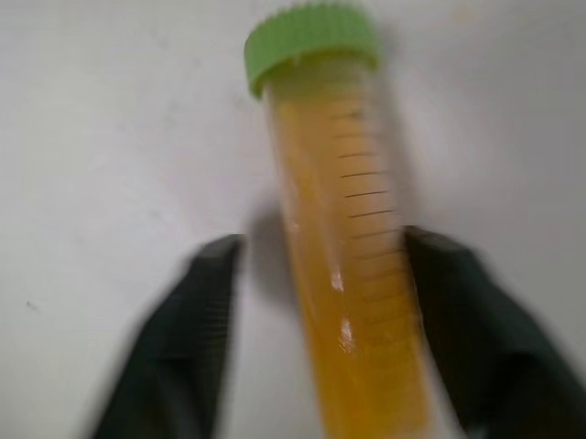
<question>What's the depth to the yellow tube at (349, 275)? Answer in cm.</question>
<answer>8.7 cm</answer>
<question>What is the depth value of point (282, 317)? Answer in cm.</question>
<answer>10.2 cm</answer>
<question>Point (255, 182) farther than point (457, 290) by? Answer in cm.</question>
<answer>4.8 cm</answer>
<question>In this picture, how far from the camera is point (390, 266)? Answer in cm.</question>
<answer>8.8 cm</answer>
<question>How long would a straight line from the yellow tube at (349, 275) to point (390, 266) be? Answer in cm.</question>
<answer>1.1 cm</answer>
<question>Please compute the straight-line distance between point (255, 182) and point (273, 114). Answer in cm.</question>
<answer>2.9 cm</answer>
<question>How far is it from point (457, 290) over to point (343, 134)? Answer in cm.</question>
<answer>4.4 cm</answer>
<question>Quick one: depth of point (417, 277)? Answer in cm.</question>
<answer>9.0 cm</answer>
